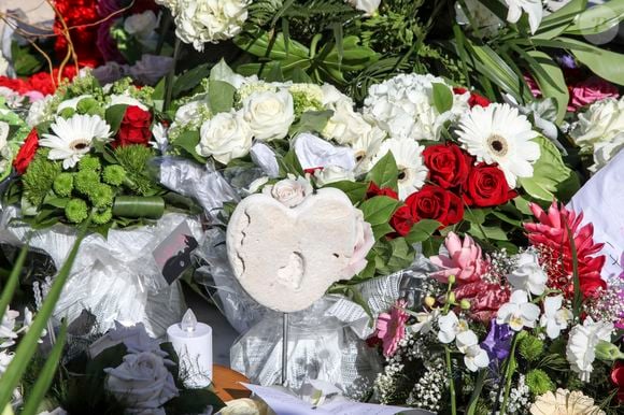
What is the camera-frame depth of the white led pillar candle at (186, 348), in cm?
295.2
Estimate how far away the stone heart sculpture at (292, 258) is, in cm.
292.0
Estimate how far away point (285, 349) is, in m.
3.015
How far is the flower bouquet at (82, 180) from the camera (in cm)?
321.1
